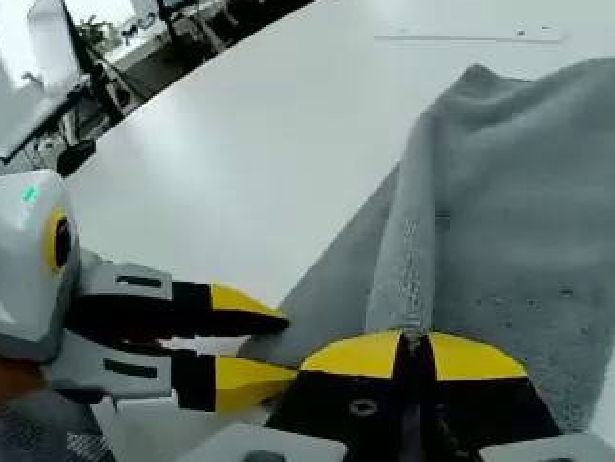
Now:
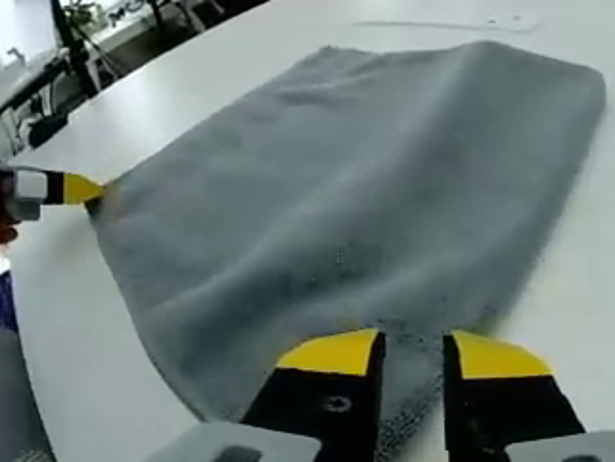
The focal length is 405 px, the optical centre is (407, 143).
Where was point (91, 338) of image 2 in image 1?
hidden
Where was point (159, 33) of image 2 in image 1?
[175, 48]
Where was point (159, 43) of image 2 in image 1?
[176, 58]
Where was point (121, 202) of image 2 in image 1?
moved
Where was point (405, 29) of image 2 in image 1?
[433, 42]
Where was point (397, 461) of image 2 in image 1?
out of view
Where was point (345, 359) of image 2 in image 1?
on the gripper
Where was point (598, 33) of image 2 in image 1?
out of view
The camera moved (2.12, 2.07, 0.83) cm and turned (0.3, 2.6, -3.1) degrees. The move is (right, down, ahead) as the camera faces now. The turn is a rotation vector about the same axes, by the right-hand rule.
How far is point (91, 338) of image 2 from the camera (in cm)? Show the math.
Same point in image 1: hidden, so can't triangulate
Depth by eye ≈ 17.4 cm
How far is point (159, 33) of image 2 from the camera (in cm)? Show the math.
Same point in image 1: (175, 48)
Lens distortion: too large to triangulate
Depth by eye ≈ 172.0 cm
